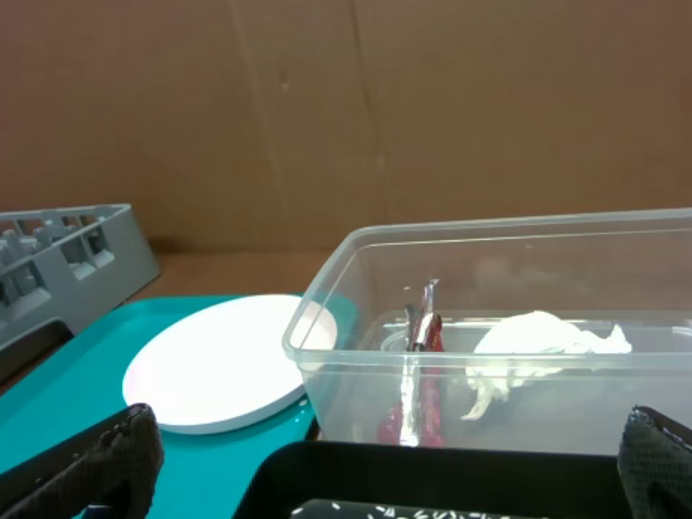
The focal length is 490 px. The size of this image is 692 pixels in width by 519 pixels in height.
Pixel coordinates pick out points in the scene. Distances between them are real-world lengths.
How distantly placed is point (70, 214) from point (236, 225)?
221 millimetres

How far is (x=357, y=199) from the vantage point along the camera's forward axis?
642 millimetres

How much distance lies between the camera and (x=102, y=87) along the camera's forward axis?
0.68m

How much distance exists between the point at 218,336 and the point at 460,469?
28.5 centimetres

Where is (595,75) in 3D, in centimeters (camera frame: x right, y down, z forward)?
(26.8, -19.8, 49.3)

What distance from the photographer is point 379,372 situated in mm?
273

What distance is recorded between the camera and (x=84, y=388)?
0.47 m

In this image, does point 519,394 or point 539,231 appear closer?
point 519,394

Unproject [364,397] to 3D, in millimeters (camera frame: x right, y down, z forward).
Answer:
(12, 83, 293)

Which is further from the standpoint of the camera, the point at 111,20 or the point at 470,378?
the point at 111,20

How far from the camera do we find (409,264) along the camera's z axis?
426 mm

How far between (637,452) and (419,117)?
52.7 centimetres

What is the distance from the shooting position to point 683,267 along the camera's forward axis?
36.1 centimetres

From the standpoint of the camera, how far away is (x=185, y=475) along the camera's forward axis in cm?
34.7

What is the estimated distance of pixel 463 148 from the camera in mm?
570

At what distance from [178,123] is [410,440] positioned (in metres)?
0.54

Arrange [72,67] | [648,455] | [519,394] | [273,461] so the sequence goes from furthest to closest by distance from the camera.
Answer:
[72,67], [273,461], [519,394], [648,455]

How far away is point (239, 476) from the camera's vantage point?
0.34 metres

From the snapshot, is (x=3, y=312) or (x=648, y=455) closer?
(x=648, y=455)

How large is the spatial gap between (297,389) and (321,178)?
0.33 meters

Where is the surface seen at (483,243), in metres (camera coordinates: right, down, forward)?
(0.118, -0.013, 0.403)

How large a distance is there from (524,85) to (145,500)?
54.1 centimetres

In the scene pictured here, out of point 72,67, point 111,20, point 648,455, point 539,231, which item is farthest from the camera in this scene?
point 72,67
